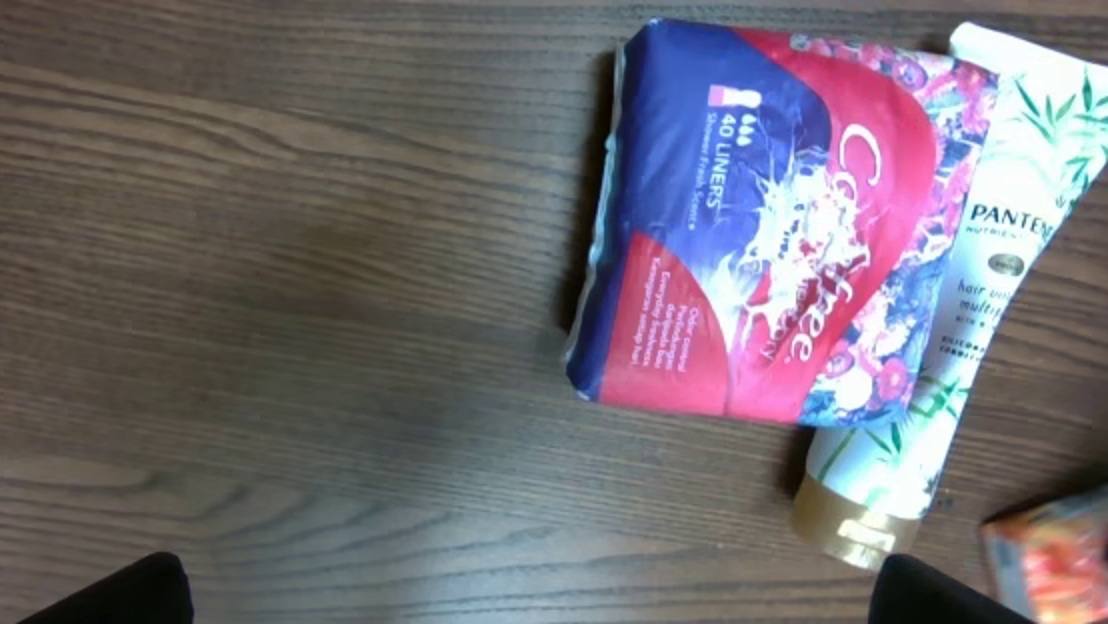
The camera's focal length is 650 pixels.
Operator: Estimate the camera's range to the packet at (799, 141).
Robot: 0.208 m
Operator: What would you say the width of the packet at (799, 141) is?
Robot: 0.118 m
